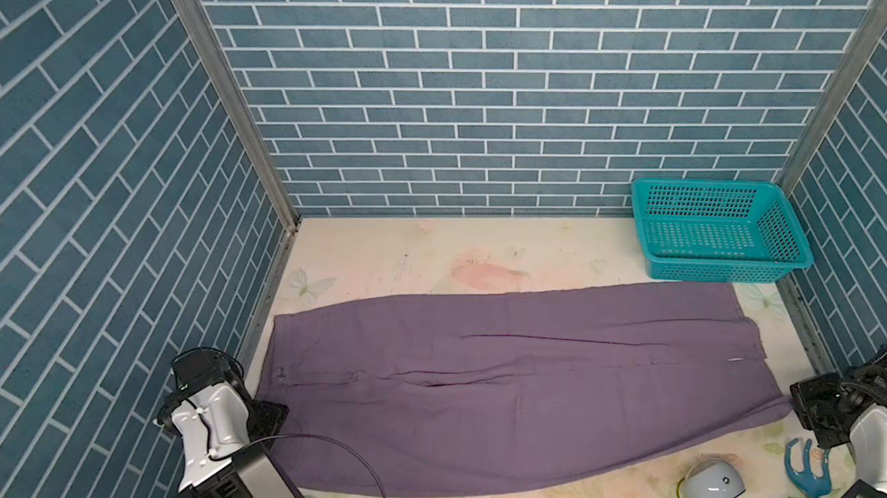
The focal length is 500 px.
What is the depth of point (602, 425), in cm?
91.3
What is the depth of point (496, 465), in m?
0.85
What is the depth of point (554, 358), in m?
0.98
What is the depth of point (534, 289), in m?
1.10
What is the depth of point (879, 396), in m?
0.56
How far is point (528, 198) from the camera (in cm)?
123.2
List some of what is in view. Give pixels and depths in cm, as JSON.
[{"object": "teal plastic mesh basket", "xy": [685, 230], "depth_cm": 121.7}]
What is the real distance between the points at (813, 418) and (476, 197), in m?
0.82
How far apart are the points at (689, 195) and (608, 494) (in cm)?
70.9
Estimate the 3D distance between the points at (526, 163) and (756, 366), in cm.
64.1
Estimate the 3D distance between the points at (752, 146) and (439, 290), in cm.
76.7
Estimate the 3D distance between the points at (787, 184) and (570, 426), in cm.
76.8
